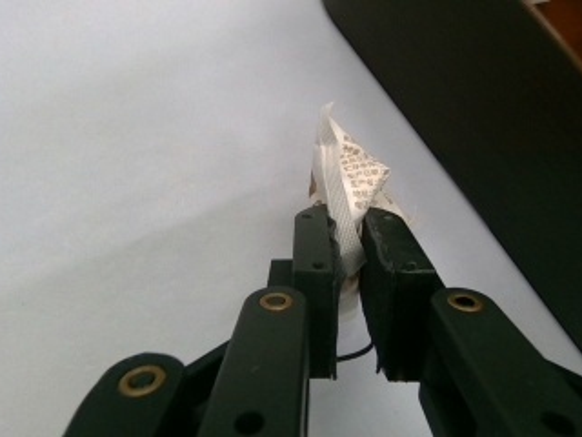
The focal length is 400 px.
camera range gap the point at (150, 79) over the brown tray at pixel (508, 137) (centimetres): 3.1
the point at (326, 84) depth value (centimetres): 15.1
distance from the brown tray at pixel (508, 137) to the small white printed sachet at pixel (348, 179) (centimetres): 5.1
distance camera to the small white printed sachet at pixel (348, 179) (centimetres): 10.1
direct distance the point at (326, 84)–the point at (19, 35) (centimetres): 10.9
distance camera to the point at (182, 77) (centimetres): 14.5
depth reading for the point at (0, 252) (centimetres): 12.1
depth reading for the point at (95, 246) (centimetres): 12.5
